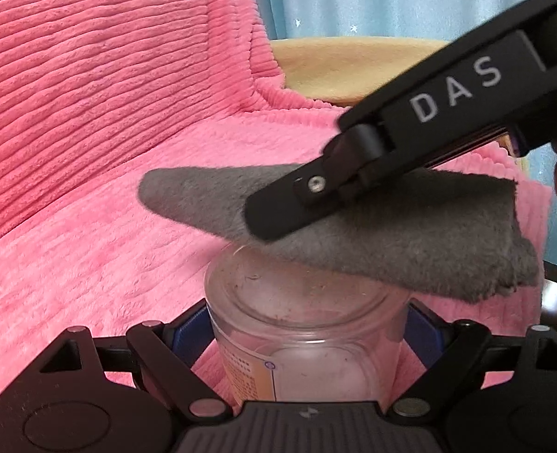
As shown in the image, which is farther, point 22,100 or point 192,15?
point 192,15

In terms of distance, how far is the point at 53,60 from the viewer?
360mm

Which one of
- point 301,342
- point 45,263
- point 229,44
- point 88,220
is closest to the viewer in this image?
point 301,342

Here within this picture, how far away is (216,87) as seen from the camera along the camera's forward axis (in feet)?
1.915

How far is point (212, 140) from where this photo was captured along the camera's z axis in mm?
522

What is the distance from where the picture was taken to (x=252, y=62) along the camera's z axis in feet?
1.901

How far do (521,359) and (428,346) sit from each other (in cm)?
3.7

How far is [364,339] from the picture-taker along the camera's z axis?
10.3 centimetres

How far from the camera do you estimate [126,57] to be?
0.446 m

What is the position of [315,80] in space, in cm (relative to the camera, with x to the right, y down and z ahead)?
(6.2, -25.9, 58.3)

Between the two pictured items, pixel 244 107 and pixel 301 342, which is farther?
pixel 244 107

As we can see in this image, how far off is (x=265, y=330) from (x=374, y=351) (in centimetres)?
3.6

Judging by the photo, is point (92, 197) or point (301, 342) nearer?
point (301, 342)

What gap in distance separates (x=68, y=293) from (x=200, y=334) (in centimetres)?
22.2

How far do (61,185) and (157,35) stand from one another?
27.1 centimetres

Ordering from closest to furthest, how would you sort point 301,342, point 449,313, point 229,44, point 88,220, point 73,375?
point 73,375 → point 301,342 → point 449,313 → point 88,220 → point 229,44

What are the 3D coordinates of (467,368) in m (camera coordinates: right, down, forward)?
(0.043, 0.034, 0.069)

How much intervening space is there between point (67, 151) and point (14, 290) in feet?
0.699

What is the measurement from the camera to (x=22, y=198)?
37.6 centimetres

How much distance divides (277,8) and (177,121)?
0.316 metres

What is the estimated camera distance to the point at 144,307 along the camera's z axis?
0.252 m

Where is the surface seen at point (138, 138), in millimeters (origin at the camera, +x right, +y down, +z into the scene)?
(-218, -134, 501)

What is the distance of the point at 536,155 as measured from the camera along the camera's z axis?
0.531m
